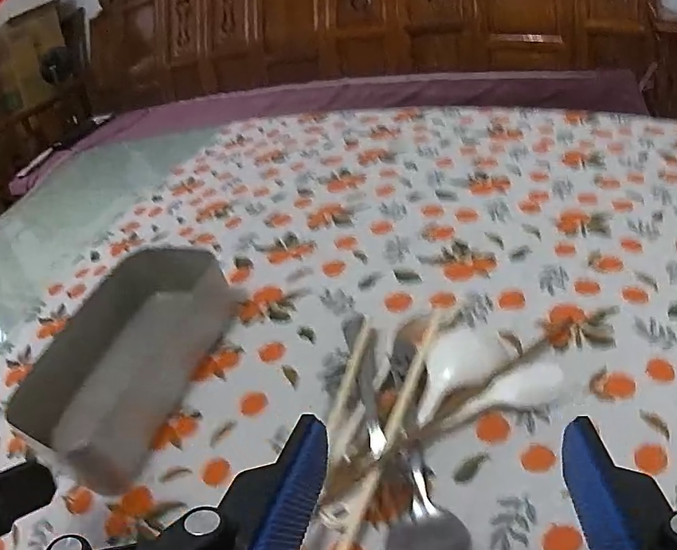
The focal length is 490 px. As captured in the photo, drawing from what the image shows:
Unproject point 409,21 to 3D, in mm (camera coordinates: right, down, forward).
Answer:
(168, -713, 1242)

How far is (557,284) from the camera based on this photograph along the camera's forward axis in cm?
35.6

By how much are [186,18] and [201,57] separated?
176mm

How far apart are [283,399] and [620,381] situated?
227 mm

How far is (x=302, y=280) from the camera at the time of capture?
0.43 meters

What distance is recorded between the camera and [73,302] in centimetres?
51.5

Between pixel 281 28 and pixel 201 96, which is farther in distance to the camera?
pixel 201 96

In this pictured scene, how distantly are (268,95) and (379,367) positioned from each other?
1.24m

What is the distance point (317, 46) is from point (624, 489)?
4.964 ft

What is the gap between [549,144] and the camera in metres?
0.55

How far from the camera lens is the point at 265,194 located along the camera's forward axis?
0.59 metres

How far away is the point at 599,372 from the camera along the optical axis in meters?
0.28

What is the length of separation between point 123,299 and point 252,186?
9.53 inches

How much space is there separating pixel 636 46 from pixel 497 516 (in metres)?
1.24

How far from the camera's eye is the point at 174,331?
0.35 meters

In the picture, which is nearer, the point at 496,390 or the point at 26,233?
the point at 496,390

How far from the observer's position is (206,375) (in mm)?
369

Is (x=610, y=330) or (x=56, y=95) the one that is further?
(x=56, y=95)

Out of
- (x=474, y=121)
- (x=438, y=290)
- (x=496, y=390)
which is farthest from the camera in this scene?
(x=474, y=121)

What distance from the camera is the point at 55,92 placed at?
1.69 m

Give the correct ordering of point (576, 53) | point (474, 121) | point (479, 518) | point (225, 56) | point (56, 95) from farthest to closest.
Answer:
1. point (56, 95)
2. point (225, 56)
3. point (576, 53)
4. point (474, 121)
5. point (479, 518)

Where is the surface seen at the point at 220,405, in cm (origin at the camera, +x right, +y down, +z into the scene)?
(-8.8, 9.2, 34.1)

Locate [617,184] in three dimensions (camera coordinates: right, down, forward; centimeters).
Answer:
(28.8, -10.1, 45.0)
